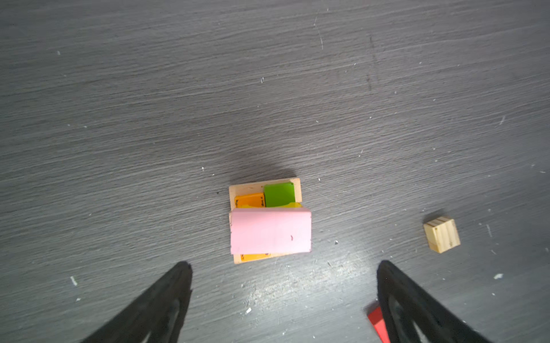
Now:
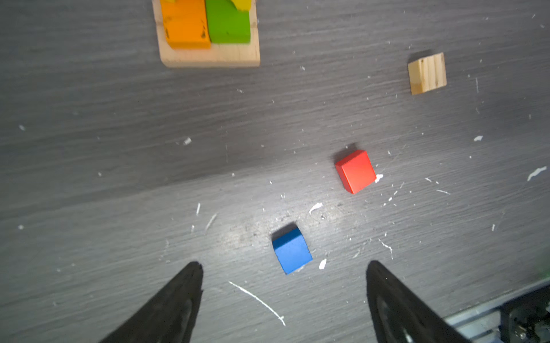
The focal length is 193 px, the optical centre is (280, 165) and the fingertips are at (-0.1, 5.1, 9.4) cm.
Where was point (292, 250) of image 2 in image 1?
out of view
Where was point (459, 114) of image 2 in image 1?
[476, 258]
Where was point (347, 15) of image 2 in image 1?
[369, 195]
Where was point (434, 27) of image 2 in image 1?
[443, 190]
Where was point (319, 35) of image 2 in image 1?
[348, 214]
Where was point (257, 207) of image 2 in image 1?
out of view
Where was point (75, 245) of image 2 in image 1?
out of view
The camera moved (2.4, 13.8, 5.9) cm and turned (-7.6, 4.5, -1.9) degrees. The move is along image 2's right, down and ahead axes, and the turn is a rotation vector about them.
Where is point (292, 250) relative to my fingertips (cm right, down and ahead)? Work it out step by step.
In image 1: out of view, so can't triangulate
Depth ≈ 18.0 cm
Right of the camera ≈ 1.1 cm
Down from the camera ≈ 7.5 cm
Offset = (right, down, depth) − fingertips = (1.1, 7.5, 18.0) − (-0.1, 5.1, 9.4) = (1.2, 2.4, 8.6) cm
Is that point where the fingertips would close? no
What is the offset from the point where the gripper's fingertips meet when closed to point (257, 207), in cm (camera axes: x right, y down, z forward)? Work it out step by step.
In image 1: out of view, so can't triangulate
Depth ≈ 18.3 cm
Right of the camera ≈ -2.2 cm
Down from the camera ≈ 3.7 cm
Offset = (right, down, depth) − fingertips = (-2.2, 3.7, 18.3) − (-0.1, 5.1, 9.4) = (-2.1, -1.4, 8.9) cm
Is that point where the fingertips would close? no
